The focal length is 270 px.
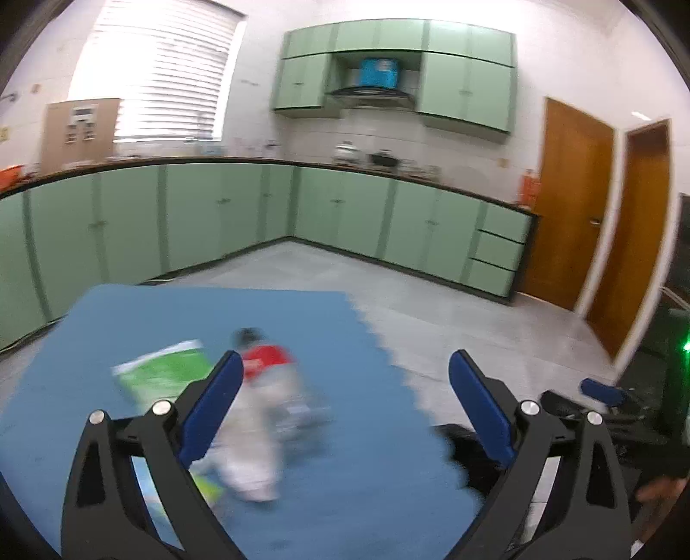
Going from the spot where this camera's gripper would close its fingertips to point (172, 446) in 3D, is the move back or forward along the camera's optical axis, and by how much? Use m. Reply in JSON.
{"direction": "back", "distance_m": 0.080}

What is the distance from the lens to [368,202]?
6.969 ft

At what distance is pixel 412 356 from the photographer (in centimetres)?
117.8

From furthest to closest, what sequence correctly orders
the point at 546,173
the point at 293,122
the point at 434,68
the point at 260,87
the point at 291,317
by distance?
the point at 293,122 → the point at 260,87 → the point at 546,173 → the point at 434,68 → the point at 291,317

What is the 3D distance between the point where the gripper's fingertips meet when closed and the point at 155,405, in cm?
9.2

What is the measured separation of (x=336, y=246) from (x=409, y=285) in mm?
789

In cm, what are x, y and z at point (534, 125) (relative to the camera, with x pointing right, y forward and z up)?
(176.8, 170.1, 149.8)

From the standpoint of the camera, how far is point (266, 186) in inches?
79.67

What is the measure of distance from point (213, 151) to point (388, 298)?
192.7 cm

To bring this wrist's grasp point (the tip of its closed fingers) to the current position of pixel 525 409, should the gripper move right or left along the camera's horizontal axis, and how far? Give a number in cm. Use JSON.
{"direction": "right", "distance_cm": 5.6}

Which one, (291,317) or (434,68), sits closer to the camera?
(291,317)

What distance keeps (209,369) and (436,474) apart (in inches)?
10.07

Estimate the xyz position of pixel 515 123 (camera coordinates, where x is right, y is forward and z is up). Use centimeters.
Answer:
(158.5, 178.0, 151.1)

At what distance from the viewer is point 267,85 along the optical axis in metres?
2.108

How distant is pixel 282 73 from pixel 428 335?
2874 millimetres

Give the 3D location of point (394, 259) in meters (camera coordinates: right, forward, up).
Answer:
(0.391, 2.192, 0.200)

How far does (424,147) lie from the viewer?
2.253 metres

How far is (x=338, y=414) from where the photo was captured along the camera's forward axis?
0.811 feet

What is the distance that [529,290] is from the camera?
2.221m

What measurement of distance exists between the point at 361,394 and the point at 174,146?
6.604 feet

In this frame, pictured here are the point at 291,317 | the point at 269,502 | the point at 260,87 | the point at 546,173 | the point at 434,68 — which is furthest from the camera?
the point at 260,87

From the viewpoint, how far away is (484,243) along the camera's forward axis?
181.7cm

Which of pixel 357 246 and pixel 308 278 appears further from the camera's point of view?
pixel 357 246

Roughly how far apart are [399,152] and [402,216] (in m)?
0.839

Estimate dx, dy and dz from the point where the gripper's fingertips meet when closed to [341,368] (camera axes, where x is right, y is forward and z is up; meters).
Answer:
(-0.007, 0.181, -0.068)

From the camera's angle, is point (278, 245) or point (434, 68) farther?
point (278, 245)

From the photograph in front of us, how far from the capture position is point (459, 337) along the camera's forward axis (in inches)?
54.62
